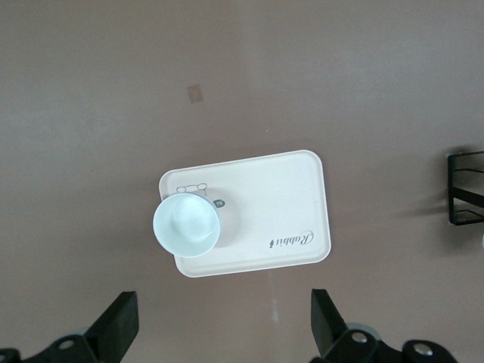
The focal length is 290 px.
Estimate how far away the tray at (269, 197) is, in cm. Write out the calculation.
Real size ≈ 22.1 cm
Opposite edges: (238, 160), (255, 270)
Size in the image = √((255 − 238)² + (270 − 160)²) = 111 px
Distance = focal length × real size / size in the image = 290 × 22.1 / 111 = 57.7 cm
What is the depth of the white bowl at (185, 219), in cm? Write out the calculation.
Real size ≈ 11.7 cm
Opposite edges: (153, 225), (219, 225)
Size in the image = 219 − 153 = 66 px
Distance = focal length × real size / size in the image = 290 × 11.7 / 66 = 51.4 cm
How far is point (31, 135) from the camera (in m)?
0.559
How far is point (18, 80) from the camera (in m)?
0.539
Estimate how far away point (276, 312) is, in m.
0.602
